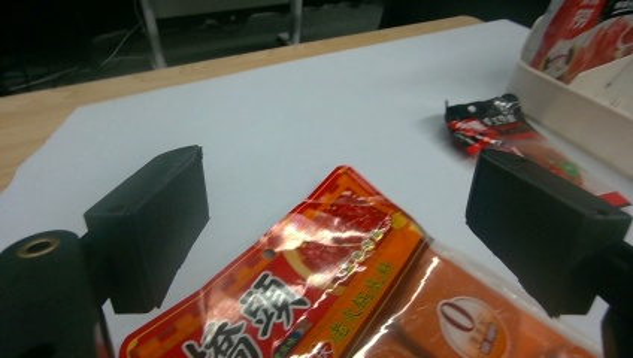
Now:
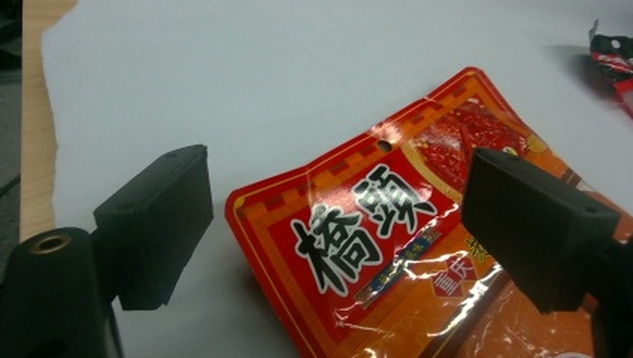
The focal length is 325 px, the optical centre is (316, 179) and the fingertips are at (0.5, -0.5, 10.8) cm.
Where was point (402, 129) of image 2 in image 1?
[285, 233]
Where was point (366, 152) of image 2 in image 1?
[253, 264]
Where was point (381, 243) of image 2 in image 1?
[261, 344]
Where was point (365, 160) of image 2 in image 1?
[251, 271]
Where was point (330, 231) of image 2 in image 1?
[219, 343]
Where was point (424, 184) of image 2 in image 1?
[300, 281]
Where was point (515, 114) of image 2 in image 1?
[383, 195]
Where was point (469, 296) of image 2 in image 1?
out of view
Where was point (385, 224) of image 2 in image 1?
[265, 326]
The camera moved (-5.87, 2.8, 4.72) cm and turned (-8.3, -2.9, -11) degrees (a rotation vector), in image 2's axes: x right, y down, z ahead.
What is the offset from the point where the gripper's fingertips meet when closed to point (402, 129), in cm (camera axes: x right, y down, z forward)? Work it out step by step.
Same point in image 1: (285, 233)
Lens distortion: small
Corrected for the turn = (285, 233) rotated by (8.3, 2.9, 11) degrees = (297, 180)
Parallax in x = 297 - 402 = -105 px
Pixels from centre = 297 - 316 = -19 px
Depth = (focal length × move right - pixels from centre × move ahead) / parallax = (325 × (-5.87) - (-19) × 4.72) / (-105) = (-1907.75 - (-89.68)) / (-105) = -1818.07 / (-105) = 17.3 cm
Right of the camera = (x - centre x) × depth / focal length = (402 - 316) × 17.3 / 325 = 4.6 cm
Down from the camera = (y - centre y) × depth / focal length = (129 - 179) × 17.3 / 325 = -2.7 cm
From the fingertips = (right, down, depth) - fingertips = (4.6, -2.7, 17.3) - (0.5, -0.5, 10.8) = (4.1, -2.2, 6.5) cm
Is that point where the fingertips would close? no
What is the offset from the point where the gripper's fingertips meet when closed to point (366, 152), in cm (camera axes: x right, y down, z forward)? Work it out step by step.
Same point in image 1: (253, 264)
Lens distortion: small
Corrected for the turn = (253, 264) rotated by (8.3, 2.9, 11) degrees = (261, 203)
Parallax in x = 261 - 366 = -105 px
Pixels from centre = 261 - 316 = -55 px
Depth = (focal length × move right - pixels from centre × move ahead) / parallax = (325 × (-5.87) - (-55) × 4.72) / (-105) = (-1907.75 - (-259.6)) / (-105) = -1648.15 / (-105) = 15.7 cm
Right of the camera = (x - centre x) × depth / focal length = (366 - 316) × 15.7 / 325 = 2.4 cm
Down from the camera = (y - centre y) × depth / focal length = (152 - 179) × 15.7 / 325 = -1.3 cm
From the fingertips = (right, down, depth) - fingertips = (2.4, -1.3, 15.7) - (0.5, -0.5, 10.8) = (1.9, -0.8, 4.9) cm
Is that point where the fingertips would close? no
